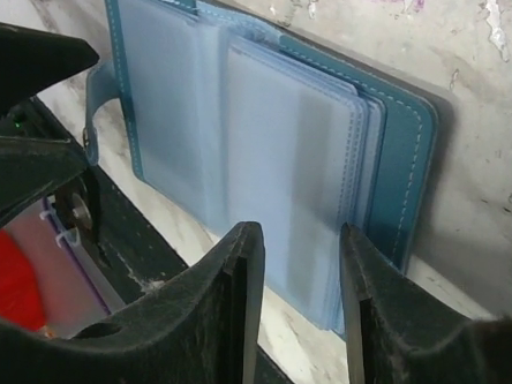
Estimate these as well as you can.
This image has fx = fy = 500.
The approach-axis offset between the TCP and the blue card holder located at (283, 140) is 2.9cm.
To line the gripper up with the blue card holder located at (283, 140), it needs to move 0.6cm to the left.
